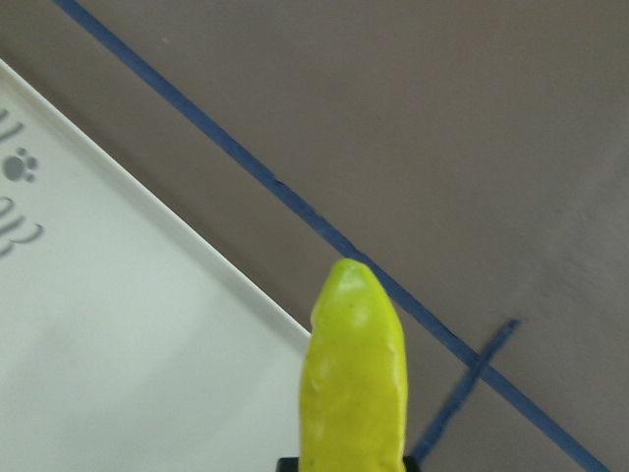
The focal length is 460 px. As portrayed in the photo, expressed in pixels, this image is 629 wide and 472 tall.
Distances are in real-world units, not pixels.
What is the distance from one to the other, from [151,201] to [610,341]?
0.299 m

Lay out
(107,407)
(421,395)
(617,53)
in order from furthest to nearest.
(617,53) > (421,395) > (107,407)

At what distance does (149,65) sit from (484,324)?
0.264 m

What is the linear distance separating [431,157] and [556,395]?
167 millimetres

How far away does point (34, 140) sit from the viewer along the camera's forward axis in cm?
26.9

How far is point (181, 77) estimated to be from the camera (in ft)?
0.949

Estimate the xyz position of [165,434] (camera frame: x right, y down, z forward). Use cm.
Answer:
(-8.1, 10.7, 24.9)

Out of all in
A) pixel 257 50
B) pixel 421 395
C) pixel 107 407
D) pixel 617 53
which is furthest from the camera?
pixel 617 53

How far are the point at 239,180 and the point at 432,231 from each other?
0.412ft

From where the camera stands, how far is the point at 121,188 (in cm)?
27.0

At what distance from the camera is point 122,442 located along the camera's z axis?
0.246 meters

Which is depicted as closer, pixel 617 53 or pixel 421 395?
pixel 421 395

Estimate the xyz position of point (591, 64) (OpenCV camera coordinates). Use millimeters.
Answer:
(197, -124, 324)

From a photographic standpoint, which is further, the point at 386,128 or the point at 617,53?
the point at 617,53

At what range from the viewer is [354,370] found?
0.128m

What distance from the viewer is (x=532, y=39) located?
32.2cm

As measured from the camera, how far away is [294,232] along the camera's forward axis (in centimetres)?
27.9

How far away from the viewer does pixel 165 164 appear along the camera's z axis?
0.277 meters

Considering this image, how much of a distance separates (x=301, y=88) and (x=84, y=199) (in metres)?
0.149

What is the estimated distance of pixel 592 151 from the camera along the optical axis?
0.312m

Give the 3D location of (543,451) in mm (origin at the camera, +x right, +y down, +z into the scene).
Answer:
(137, 128, 273)

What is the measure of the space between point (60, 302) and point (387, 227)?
19.5 cm
